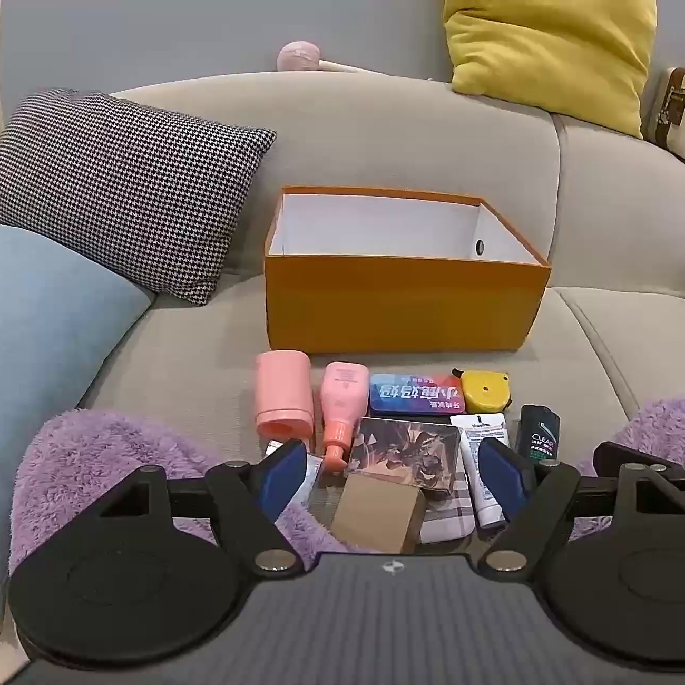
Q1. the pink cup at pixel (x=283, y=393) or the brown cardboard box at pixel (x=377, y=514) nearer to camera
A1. the brown cardboard box

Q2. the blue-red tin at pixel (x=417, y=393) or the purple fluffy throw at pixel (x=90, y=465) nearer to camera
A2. the purple fluffy throw

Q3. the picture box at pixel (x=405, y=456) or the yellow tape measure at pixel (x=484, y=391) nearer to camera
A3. the picture box

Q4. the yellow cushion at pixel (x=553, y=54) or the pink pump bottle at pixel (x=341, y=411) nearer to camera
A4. the pink pump bottle

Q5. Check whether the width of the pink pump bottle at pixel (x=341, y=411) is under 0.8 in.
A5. no

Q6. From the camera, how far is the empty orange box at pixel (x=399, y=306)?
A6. 15 in

